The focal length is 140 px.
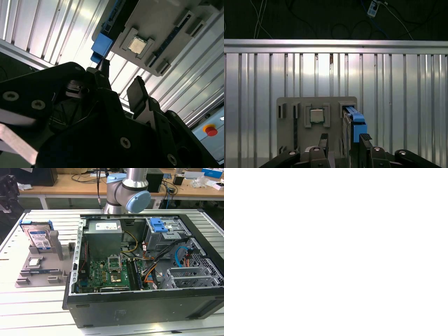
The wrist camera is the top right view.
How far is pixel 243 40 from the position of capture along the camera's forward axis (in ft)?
1.185

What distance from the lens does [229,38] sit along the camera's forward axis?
113.1 centimetres

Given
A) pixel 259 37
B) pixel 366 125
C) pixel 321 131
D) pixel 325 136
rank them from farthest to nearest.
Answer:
pixel 259 37
pixel 321 131
pixel 366 125
pixel 325 136

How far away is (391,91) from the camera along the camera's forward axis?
37.6 centimetres

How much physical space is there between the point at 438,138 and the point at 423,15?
127.6 cm

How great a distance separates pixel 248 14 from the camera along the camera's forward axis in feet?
3.897

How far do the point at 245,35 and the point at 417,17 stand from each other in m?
1.525

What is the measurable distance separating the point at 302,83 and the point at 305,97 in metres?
0.041

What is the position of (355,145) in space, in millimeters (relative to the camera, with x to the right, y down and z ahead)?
(30, 90, 210)

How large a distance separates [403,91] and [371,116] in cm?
11.1

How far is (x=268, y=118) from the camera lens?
360 mm

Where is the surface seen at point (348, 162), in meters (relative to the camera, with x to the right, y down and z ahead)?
(0.021, 0.124, 0.224)

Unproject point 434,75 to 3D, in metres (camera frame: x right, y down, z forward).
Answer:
(0.273, -0.027, 0.379)

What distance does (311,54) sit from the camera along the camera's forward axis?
0.368m

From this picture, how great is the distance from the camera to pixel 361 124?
8.33 inches

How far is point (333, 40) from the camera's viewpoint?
370 mm

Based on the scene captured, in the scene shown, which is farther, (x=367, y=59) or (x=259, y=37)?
(x=259, y=37)

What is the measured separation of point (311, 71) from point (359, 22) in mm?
1027

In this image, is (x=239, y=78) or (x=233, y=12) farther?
(x=233, y=12)

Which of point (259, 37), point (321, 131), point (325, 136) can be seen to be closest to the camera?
point (325, 136)

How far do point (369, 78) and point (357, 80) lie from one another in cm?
3.4

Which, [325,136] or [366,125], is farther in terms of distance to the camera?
[366,125]

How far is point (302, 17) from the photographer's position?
119.0 cm
